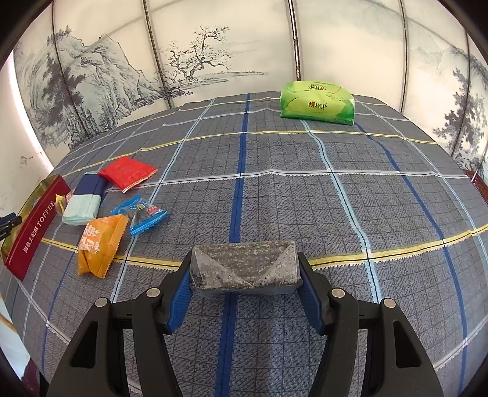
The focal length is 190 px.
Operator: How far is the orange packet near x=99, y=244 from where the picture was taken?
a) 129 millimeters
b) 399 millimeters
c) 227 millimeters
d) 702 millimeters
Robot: a
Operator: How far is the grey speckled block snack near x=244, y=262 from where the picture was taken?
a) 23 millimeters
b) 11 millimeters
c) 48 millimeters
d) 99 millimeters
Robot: d
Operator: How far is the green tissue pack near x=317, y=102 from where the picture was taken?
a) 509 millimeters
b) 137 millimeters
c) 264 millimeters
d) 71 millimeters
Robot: c
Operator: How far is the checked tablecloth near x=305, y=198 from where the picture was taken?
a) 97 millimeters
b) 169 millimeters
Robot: b
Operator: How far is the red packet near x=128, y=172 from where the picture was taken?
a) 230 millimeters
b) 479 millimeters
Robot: a
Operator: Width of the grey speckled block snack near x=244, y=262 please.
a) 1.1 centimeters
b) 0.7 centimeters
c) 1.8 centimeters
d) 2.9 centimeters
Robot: d
